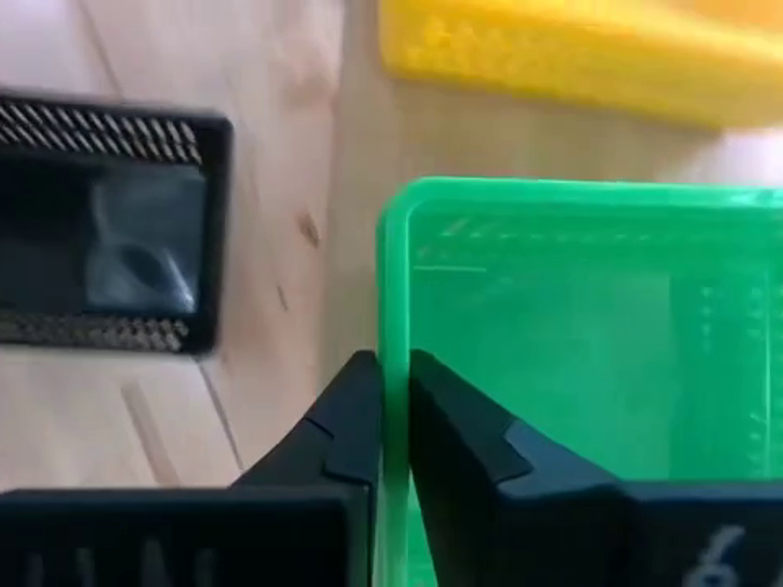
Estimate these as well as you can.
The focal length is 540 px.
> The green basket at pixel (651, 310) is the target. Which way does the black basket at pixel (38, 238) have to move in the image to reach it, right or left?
right
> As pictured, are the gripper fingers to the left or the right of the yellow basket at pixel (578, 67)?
left
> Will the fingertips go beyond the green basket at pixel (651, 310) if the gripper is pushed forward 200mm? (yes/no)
yes
